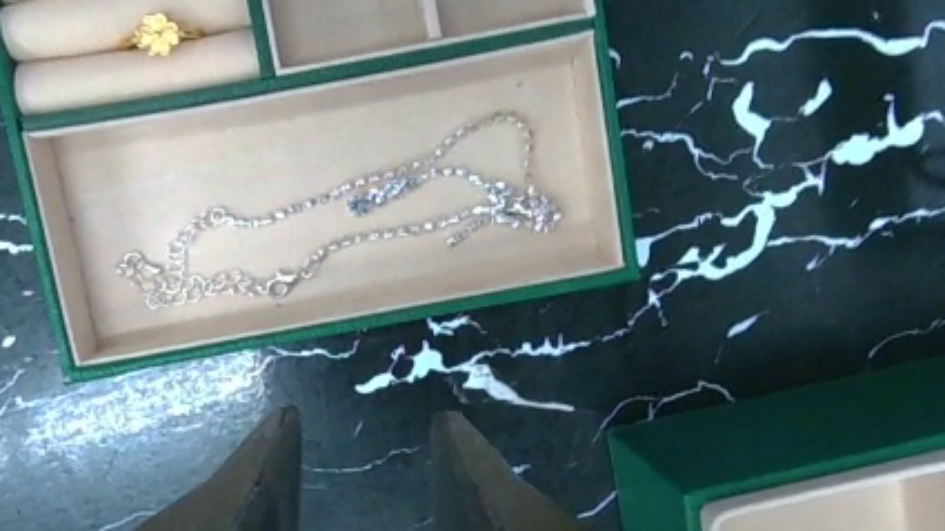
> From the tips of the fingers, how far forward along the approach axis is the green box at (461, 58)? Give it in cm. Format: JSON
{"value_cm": 11.2}
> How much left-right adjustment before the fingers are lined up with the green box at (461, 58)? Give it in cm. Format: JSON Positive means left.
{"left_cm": -2.5}
